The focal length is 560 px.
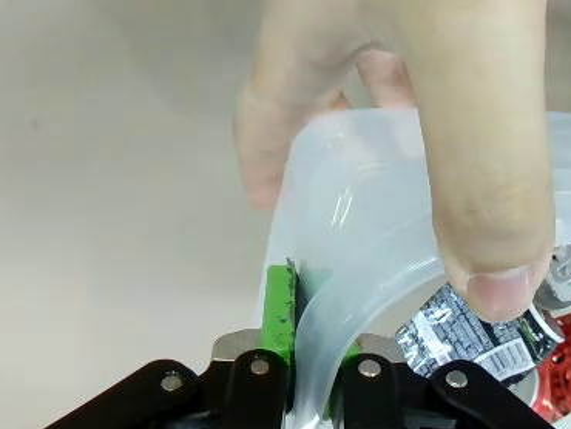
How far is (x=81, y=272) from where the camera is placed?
0.38 m

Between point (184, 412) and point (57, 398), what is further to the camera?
point (57, 398)

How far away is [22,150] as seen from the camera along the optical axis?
12.56 inches

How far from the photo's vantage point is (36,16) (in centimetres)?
27.9

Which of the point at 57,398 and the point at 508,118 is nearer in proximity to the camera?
the point at 508,118

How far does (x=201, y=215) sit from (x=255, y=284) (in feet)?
0.24

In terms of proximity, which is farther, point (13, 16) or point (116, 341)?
point (116, 341)

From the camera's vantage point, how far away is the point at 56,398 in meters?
0.44

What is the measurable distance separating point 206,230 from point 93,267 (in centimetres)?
8.4

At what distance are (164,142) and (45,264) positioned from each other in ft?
0.41

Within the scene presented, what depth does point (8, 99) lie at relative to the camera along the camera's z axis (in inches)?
11.83

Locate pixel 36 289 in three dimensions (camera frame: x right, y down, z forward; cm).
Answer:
(-17.9, 5.6, 37.5)

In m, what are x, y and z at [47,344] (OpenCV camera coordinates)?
(-0.186, 0.105, 0.405)

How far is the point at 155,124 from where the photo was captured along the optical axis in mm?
330

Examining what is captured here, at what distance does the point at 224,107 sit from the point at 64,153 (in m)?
0.10

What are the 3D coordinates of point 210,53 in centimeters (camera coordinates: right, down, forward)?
(-4.3, -9.3, 31.4)

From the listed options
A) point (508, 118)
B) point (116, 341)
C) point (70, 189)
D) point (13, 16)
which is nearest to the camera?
point (508, 118)

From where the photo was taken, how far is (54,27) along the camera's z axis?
0.935 feet

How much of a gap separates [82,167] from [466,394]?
0.29 m

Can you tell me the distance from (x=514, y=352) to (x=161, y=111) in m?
0.24

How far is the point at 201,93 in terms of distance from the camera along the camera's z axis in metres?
0.33

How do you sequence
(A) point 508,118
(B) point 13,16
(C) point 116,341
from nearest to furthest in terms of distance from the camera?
1. (A) point 508,118
2. (B) point 13,16
3. (C) point 116,341

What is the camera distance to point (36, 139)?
31.7 cm
